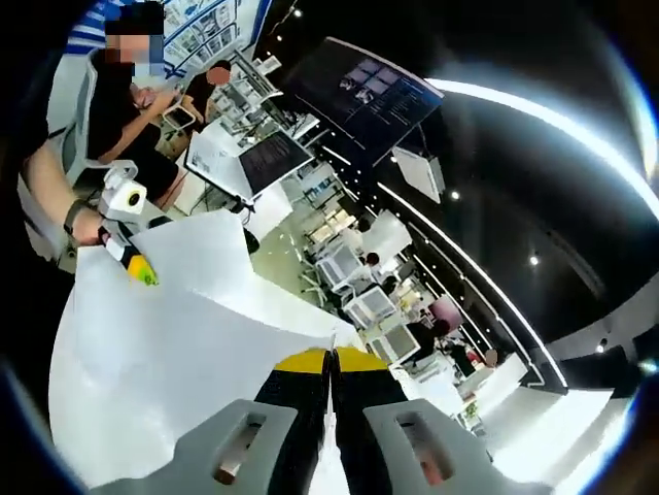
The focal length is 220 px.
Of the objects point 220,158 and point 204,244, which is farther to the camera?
point 220,158

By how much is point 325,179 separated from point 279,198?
3.493 m

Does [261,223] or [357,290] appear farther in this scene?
[357,290]

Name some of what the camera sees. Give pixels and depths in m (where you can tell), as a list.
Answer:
- person [124, 114]
- papers [175, 334]: 0.210 m

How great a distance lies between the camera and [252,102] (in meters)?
3.547

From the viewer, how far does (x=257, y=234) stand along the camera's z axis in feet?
6.745

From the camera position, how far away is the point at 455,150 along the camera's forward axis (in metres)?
2.383

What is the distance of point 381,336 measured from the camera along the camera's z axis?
239.5 centimetres

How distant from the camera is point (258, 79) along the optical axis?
3.346 meters

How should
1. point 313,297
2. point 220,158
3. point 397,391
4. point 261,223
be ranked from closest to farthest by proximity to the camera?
1. point 397,391
2. point 220,158
3. point 261,223
4. point 313,297

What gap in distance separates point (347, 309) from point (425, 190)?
2275 mm

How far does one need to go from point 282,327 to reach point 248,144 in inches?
88.11

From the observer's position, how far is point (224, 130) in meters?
1.924

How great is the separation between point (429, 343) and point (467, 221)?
240.4 cm

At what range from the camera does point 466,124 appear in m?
1.846

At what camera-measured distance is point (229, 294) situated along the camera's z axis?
264mm

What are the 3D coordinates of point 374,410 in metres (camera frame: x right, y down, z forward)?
(0.014, 0.050, 0.054)

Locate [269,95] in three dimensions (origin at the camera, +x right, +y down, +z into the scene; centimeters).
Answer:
(-126.8, -324.4, 356.0)
